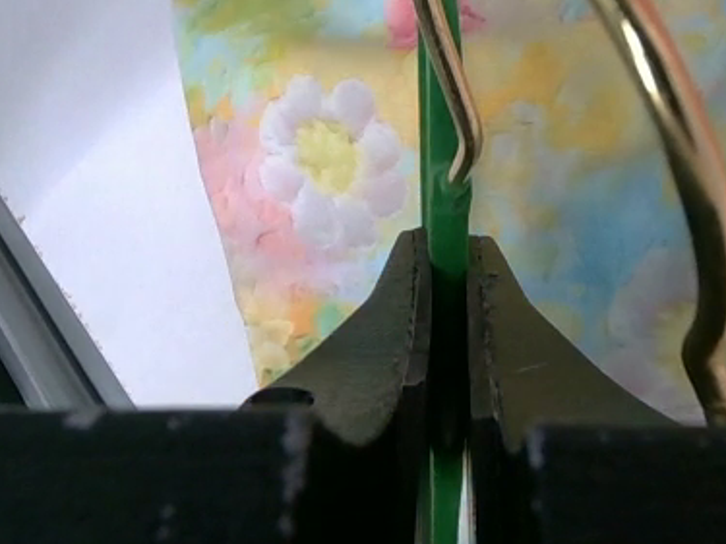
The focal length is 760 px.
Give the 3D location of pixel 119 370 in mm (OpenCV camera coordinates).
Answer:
(-92, 38, 307)

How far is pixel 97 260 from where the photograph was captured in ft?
1.057

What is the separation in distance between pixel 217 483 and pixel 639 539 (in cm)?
2.1

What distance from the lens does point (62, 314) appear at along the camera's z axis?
0.328 m

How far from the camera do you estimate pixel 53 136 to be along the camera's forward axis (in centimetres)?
34.8

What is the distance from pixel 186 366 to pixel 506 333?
21.7 cm

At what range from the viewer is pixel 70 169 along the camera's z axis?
33.9cm

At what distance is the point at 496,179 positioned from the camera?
0.692 feet

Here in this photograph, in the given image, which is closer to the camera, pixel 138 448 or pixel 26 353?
pixel 138 448

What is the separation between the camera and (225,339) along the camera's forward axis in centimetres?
28.7

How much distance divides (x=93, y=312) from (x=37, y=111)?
103 mm

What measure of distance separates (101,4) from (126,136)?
7.0 centimetres

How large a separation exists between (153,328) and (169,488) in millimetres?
272

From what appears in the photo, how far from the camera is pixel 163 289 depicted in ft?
0.999

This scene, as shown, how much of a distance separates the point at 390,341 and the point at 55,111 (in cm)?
30.3

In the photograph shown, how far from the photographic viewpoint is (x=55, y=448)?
42mm

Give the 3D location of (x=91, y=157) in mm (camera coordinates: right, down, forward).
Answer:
(-113, -48, 335)

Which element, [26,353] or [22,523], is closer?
[22,523]

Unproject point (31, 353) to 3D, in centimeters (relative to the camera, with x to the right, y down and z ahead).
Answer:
(-13.4, 3.3, 33.0)

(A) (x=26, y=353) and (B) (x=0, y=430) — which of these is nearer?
(B) (x=0, y=430)

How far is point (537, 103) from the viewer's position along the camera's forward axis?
0.213 m
